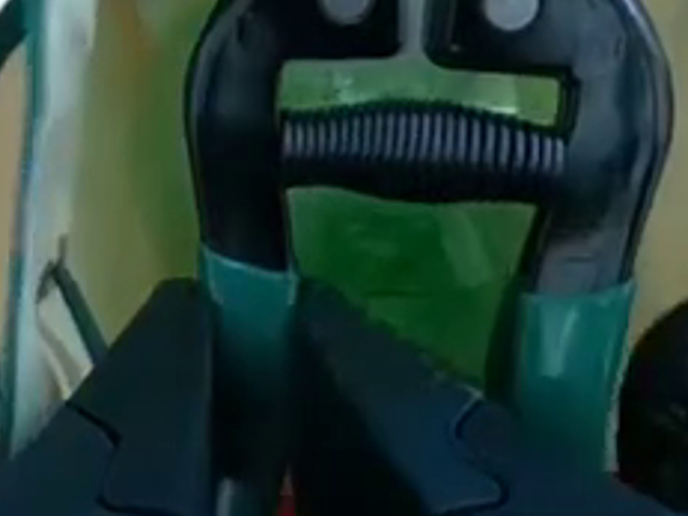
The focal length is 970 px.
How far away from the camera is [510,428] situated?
7.6 cm

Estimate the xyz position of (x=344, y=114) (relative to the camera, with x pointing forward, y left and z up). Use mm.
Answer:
(101, 0, 15)

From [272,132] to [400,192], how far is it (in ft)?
0.048

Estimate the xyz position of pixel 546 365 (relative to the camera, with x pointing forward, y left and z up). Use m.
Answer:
(0.105, -0.020, -0.011)

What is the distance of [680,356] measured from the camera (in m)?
0.107

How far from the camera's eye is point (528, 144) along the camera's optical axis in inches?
3.95

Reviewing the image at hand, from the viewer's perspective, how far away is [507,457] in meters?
0.071

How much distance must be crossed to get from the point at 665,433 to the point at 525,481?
4.4cm

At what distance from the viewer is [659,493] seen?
10.8 cm

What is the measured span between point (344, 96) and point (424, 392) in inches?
1.45

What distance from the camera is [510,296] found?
0.350 feet

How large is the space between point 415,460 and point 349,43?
46 millimetres

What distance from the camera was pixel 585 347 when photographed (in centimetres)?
10.4

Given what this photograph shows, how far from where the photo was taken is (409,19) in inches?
3.92

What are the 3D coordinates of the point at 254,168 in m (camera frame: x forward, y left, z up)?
(0.100, 0.009, 0.009)

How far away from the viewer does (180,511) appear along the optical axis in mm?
62
